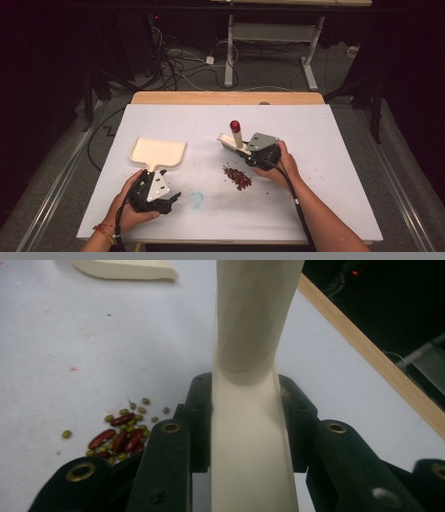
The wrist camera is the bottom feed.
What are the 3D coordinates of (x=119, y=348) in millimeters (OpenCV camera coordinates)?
(-83, -30, 183)

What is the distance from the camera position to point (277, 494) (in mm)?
71

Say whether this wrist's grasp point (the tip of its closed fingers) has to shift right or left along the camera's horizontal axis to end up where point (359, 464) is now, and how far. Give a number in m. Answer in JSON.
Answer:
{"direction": "right", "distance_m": 0.026}

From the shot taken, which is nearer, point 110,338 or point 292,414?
point 292,414

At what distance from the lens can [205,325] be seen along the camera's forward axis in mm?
233

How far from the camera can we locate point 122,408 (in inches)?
6.17

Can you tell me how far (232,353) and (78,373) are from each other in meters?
0.127

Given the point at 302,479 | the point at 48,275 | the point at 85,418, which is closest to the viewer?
the point at 85,418

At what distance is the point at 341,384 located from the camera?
0.253m

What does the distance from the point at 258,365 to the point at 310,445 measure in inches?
1.43

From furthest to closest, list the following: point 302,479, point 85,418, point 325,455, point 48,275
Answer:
point 48,275
point 302,479
point 85,418
point 325,455

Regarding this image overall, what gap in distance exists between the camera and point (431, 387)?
1.291 m

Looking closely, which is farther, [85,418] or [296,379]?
[296,379]

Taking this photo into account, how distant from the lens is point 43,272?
0.202m

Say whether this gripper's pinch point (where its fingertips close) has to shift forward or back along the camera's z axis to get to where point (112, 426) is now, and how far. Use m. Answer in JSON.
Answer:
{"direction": "forward", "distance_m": 0.035}

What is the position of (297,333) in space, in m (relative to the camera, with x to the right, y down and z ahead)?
(0.093, -0.064, 0.280)

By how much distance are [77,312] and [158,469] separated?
0.623ft

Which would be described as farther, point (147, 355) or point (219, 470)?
point (147, 355)

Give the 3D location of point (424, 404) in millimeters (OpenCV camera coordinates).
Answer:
(280, 26, 313)

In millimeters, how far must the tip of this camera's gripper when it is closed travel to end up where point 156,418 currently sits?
75

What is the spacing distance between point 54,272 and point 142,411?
0.162 meters

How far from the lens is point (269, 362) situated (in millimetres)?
95

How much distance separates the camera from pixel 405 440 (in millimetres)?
236

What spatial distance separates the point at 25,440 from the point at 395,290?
6.066ft

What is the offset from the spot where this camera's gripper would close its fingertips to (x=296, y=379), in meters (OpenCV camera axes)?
(0.067, -0.012, 0.120)

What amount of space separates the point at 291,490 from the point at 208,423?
0.035 m

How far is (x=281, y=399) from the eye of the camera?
3.59 inches
